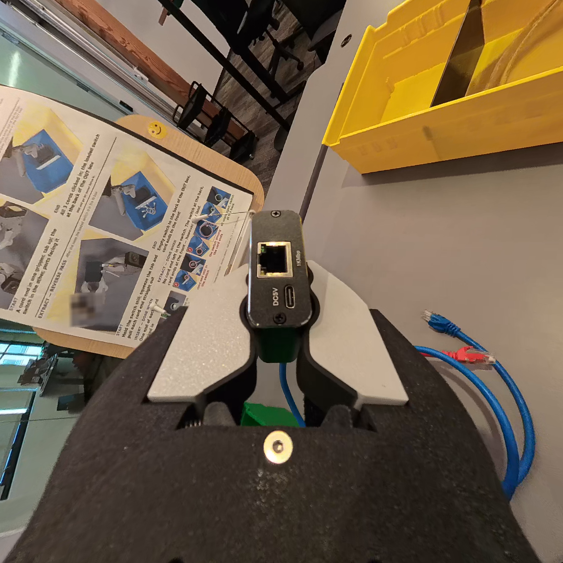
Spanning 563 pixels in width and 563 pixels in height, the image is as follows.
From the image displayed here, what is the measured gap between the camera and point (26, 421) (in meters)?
3.596

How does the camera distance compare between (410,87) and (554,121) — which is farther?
(410,87)

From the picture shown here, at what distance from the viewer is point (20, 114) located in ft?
1.005

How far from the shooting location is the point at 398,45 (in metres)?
0.386

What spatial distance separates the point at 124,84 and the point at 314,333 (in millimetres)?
5161

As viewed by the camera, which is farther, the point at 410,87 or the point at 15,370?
the point at 15,370

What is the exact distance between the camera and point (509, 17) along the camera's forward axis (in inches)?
12.09

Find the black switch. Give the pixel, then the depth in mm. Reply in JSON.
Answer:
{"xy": [278, 268], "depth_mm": 94}

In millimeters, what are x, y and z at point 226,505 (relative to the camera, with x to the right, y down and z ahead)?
(-10, 39, 42)

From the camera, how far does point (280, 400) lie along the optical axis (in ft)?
1.331

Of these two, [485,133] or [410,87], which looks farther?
[410,87]

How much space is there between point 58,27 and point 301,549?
5229 mm

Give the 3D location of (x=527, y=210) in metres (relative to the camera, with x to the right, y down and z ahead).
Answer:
(0.264, -0.076, 0.254)

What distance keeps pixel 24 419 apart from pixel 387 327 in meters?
5.758

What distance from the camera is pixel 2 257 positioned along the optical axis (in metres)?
0.294

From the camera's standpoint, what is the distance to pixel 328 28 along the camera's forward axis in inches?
34.93

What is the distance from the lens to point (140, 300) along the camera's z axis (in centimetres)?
34.1

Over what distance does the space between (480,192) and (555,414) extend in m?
0.239
